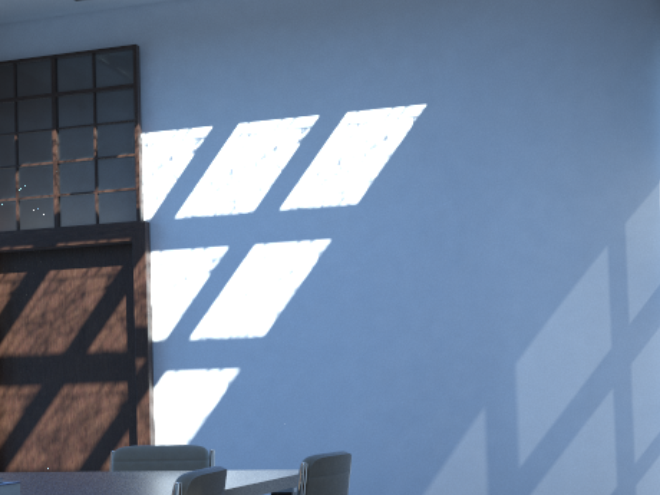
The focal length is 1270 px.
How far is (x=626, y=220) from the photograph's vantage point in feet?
26.9

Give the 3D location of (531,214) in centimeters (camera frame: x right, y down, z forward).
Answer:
(129, -20, 837)

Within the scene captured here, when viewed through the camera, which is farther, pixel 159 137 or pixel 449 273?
pixel 159 137

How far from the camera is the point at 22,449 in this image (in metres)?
9.14

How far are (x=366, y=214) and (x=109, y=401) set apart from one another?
2280mm

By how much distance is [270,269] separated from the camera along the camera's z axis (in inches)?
345

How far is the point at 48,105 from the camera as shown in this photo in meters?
9.27

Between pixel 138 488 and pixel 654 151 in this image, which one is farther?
pixel 654 151

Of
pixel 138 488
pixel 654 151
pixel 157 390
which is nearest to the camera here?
pixel 138 488

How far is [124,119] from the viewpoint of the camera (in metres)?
9.10

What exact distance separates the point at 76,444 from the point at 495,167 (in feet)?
11.6

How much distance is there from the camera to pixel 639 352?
8.10 metres

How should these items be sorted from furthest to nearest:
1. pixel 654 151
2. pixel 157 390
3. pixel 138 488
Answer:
pixel 157 390 > pixel 654 151 > pixel 138 488

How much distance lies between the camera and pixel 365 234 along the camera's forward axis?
862cm

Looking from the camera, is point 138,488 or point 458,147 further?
point 458,147

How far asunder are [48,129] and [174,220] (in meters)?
1.19

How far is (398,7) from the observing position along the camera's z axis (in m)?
8.74

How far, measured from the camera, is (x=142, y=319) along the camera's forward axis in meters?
8.86

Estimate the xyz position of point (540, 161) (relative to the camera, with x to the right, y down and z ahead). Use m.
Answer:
(1.34, -0.54, 8.39)

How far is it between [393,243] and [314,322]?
0.75m

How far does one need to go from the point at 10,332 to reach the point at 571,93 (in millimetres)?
4301

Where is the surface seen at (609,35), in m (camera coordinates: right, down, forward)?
(1.76, -1.33, 8.38)

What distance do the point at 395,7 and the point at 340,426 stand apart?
9.29ft
